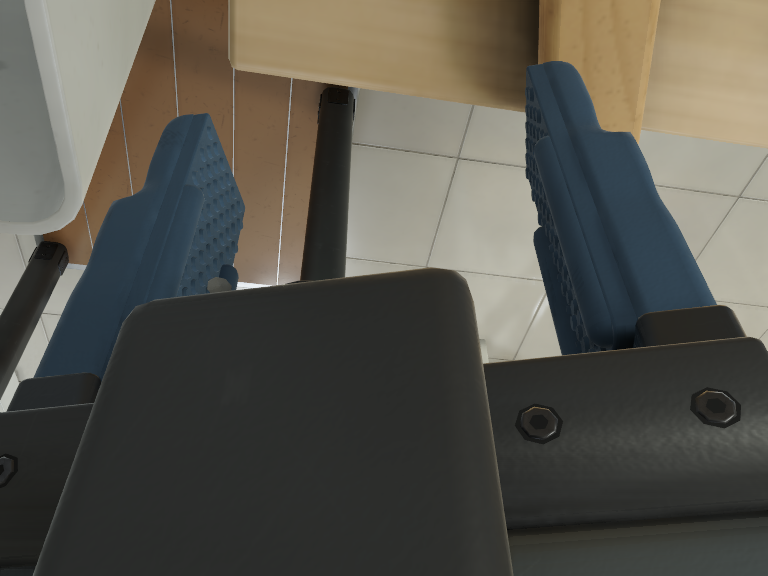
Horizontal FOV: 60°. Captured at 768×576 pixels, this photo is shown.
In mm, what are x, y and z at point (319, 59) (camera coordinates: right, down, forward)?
(-25, -89, 256)

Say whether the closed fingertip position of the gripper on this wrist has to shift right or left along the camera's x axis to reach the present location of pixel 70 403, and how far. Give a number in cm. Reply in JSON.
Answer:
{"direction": "left", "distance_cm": 4.1}

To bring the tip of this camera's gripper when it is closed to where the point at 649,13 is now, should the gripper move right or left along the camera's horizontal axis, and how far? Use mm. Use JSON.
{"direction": "right", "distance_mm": 87}

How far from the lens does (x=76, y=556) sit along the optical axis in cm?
4.3

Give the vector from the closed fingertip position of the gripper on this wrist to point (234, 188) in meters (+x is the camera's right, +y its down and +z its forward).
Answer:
(-0.033, 0.010, 0.003)

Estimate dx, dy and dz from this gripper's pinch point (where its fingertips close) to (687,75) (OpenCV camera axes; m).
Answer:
(0.123, -0.050, 0.107)

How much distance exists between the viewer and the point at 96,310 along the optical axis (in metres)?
0.106

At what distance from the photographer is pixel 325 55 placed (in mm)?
255

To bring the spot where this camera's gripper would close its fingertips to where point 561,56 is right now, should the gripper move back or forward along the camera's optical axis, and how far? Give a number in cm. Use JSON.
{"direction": "forward", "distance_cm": 6.6}

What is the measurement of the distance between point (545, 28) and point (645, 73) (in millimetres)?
39

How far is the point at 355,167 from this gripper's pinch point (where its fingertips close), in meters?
1.191

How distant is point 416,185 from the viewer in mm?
1359

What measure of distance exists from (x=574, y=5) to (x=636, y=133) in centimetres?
5.7

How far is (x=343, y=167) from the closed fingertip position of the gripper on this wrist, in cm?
76.0

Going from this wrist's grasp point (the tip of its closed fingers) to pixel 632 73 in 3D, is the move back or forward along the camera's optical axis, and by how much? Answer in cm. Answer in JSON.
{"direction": "forward", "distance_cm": 7.0}

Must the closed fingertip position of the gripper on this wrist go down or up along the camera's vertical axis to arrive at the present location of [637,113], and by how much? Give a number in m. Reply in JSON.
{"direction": "up", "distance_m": 0.028}

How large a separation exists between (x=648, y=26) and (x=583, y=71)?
0.077ft

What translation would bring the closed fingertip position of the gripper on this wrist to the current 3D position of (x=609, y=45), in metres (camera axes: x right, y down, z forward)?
(0.077, -0.046, 0.063)

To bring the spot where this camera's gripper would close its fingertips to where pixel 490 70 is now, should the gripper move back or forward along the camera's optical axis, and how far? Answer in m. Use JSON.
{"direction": "forward", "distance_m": 0.105}

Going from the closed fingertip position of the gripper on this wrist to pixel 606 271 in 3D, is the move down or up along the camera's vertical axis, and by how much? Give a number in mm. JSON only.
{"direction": "down", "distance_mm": 32}
